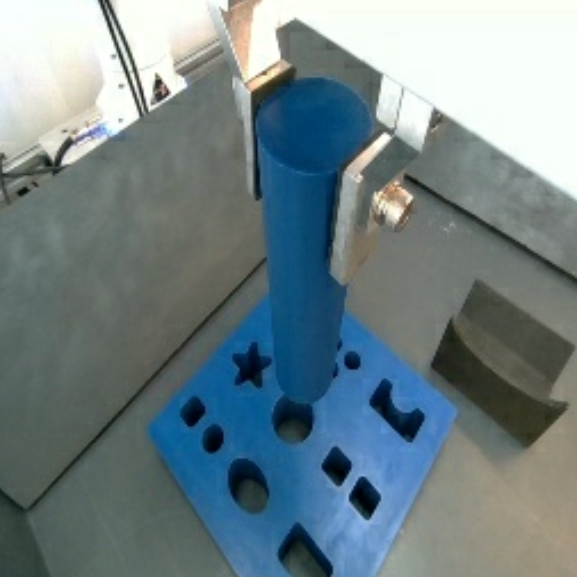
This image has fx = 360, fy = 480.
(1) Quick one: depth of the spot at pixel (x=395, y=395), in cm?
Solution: It's 37.5cm away.
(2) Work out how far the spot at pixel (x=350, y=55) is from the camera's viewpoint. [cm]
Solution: Its depth is about 62.4cm.
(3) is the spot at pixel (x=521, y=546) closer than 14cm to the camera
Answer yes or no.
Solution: No
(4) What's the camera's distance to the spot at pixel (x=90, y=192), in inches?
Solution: Roughly 16.0in.
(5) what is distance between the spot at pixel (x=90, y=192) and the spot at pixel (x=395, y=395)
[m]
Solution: Estimated: 0.381m.
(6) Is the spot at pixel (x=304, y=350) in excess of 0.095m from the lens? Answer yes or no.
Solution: Yes
